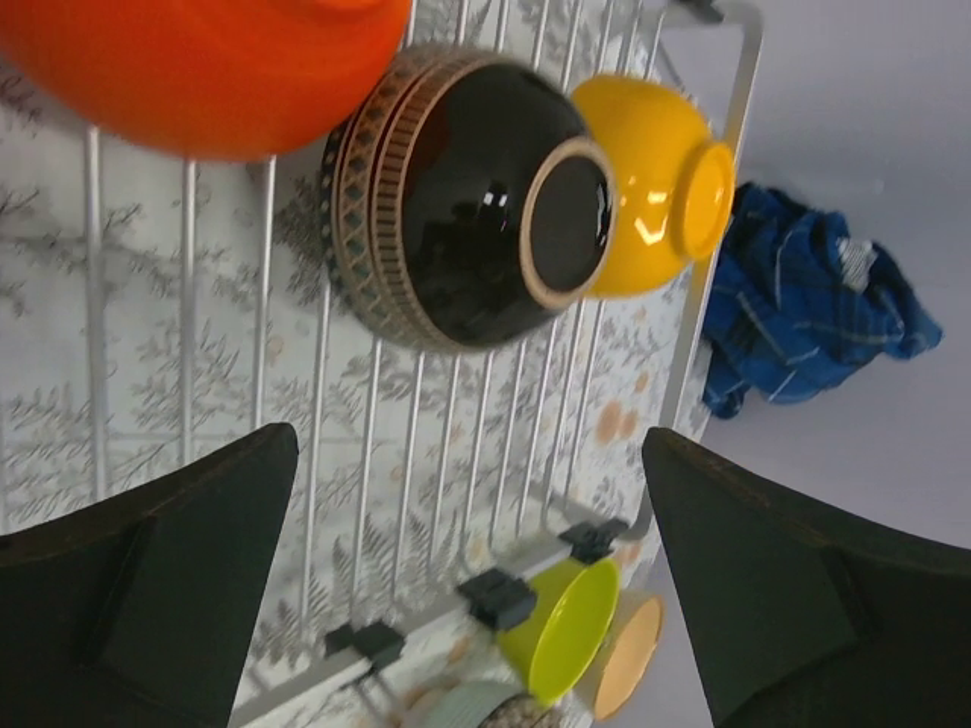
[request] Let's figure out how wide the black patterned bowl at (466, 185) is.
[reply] ~3.7 in
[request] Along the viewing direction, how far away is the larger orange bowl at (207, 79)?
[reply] ~4.8 in
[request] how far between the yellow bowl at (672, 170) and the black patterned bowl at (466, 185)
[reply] ~4.9 in
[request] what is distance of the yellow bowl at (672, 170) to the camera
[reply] ~9.9 in
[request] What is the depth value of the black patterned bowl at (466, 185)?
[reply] ~6.7 in
